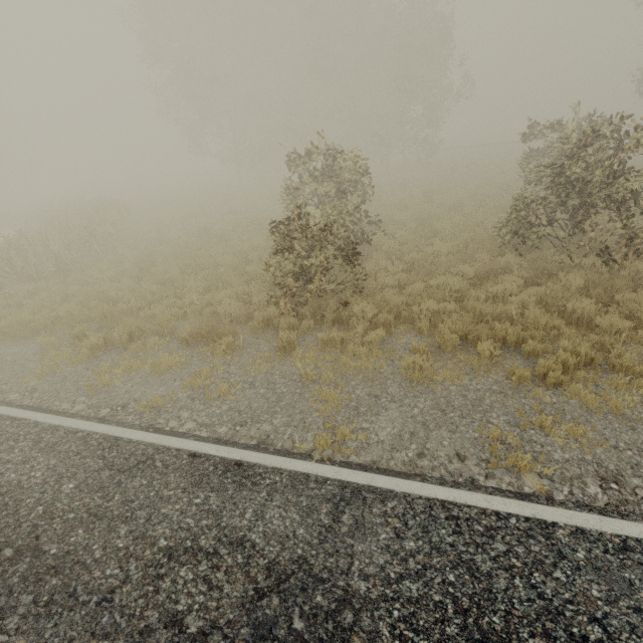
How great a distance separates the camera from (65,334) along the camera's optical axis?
8.41 metres

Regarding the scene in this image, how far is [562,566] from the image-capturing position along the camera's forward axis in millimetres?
2844

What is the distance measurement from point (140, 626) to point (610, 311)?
340 inches

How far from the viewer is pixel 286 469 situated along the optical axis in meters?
4.02

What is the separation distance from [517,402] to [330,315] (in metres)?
3.94

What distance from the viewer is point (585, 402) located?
15.1 feet

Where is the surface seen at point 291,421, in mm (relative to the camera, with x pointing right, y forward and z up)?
(-453, 4918, -1529)

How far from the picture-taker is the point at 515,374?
508 cm

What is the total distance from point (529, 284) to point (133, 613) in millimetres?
9397

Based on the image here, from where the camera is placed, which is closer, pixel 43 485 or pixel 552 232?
pixel 43 485

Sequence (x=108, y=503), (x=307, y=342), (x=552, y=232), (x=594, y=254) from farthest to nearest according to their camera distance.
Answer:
1. (x=552, y=232)
2. (x=594, y=254)
3. (x=307, y=342)
4. (x=108, y=503)

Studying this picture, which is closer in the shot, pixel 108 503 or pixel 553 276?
pixel 108 503

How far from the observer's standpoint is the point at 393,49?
25.4m

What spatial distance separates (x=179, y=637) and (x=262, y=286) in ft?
24.6

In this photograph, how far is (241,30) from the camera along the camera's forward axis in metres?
27.8

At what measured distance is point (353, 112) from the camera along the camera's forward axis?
94.7 feet

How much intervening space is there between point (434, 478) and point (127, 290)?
10.3m

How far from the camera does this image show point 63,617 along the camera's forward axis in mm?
2871

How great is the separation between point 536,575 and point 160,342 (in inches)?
291

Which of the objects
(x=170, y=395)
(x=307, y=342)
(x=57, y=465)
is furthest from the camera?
(x=307, y=342)

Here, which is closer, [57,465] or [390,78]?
[57,465]

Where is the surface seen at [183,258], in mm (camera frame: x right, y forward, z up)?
(-5432, 12641, 2469)
